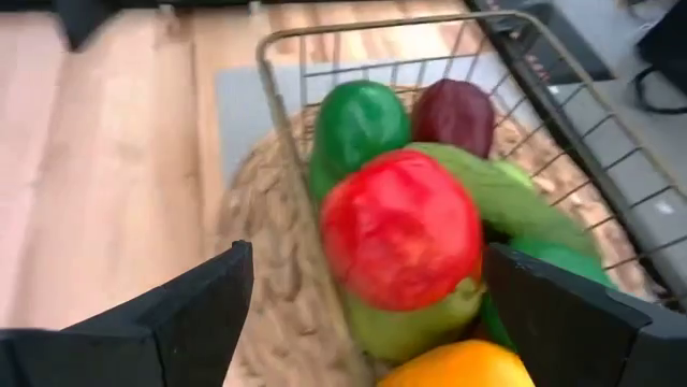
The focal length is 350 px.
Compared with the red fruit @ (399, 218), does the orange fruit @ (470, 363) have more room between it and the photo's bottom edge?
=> no
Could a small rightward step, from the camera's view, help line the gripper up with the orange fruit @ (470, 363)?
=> yes
